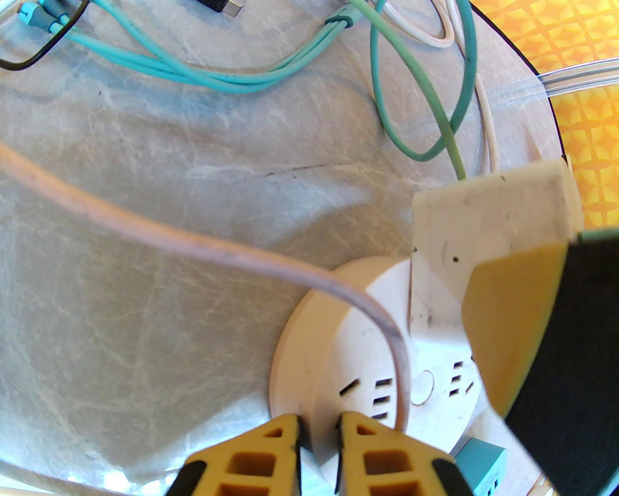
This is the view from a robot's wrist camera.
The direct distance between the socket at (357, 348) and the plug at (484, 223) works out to 5.1 cm.
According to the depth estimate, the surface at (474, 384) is 12.3 cm from the camera.
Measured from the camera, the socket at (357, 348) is 9.2 cm away.
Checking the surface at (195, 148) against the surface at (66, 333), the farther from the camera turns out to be the surface at (195, 148).
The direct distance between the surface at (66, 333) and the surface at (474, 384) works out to 15.7 cm.
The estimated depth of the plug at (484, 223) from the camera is 7.7 cm.
